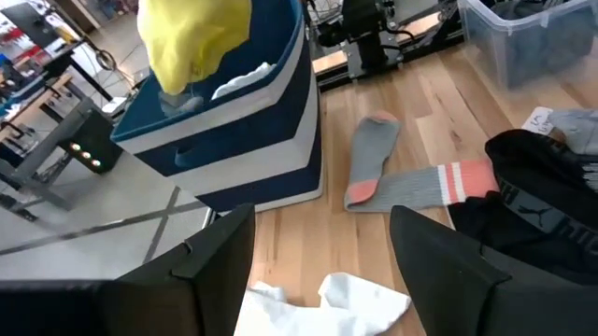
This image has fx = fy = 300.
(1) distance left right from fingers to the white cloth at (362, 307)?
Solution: right 0.069 m
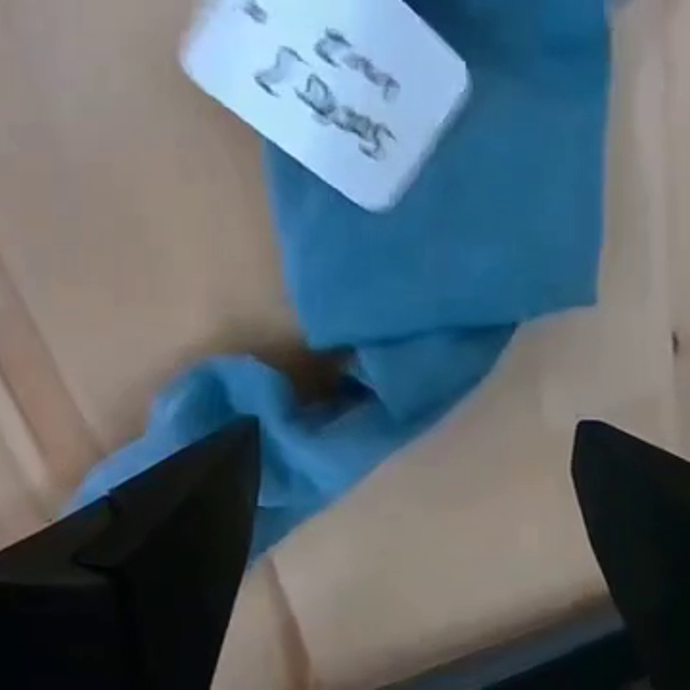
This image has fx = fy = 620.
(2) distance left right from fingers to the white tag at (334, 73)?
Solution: left 0.016 m
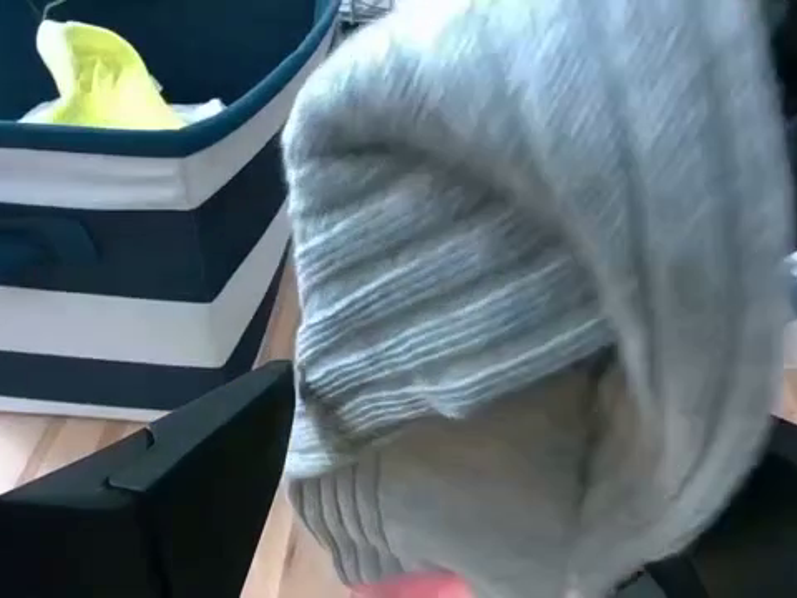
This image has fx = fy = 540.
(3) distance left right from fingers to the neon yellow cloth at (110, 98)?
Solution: left 0.239 m
